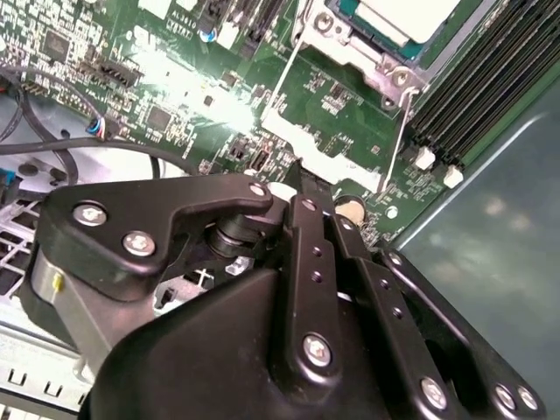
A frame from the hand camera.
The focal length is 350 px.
**Question:** The spot at (409, 408) is how far from the camera?
a) 40 mm b) 62 mm
**Answer:** b)

**Question:** Depth to the spot at (446, 131), please.
a) 184 mm b) 310 mm c) 521 mm
**Answer:** a)

**Question:** The spot at (118, 83) to the spot at (122, 267), how far?
a) 220 mm b) 149 mm
**Answer:** b)

**Question:** Say which is more distant from the camera: the spot at (63, 82) or the spot at (122, 267).
a) the spot at (122, 267) b) the spot at (63, 82)
**Answer:** b)

